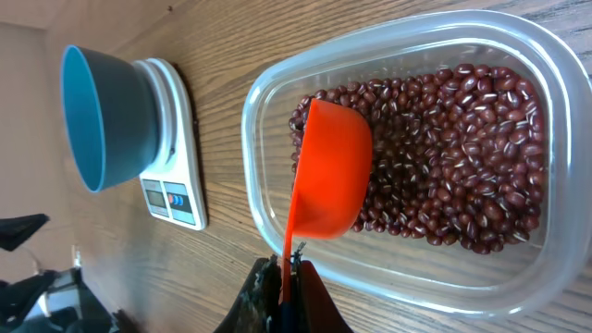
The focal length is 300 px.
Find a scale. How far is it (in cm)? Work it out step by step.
Position in the image: (169, 178)
Endpoints: (153, 59), (176, 223)
Size in pixels = sqrt((176 - 153)**2 + (223 - 59)**2) = 166 px
Actual size ~ 21.4 cm
Depth = focal length * actual size / size in pixels = 300 * 21.4 / 166 = 38.7 cm
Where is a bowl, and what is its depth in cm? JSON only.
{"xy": [445, 278], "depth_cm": 18.6}
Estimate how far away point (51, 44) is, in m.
0.840
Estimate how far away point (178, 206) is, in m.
0.388
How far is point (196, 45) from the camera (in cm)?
34.2
